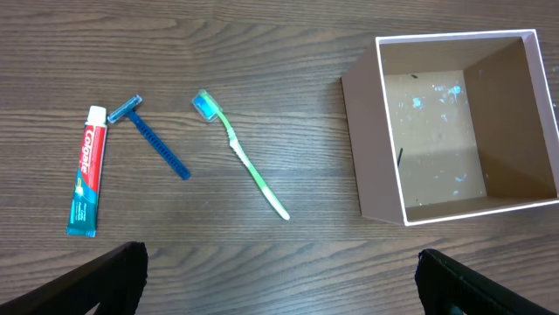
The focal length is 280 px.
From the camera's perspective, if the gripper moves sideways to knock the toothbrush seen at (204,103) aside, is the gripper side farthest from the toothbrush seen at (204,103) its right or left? right
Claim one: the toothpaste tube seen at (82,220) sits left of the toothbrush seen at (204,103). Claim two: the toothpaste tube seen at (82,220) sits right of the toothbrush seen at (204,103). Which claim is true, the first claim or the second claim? the first claim
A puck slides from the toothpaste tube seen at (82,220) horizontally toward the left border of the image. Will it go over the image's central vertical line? no
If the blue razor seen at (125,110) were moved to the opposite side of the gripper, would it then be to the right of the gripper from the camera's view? yes
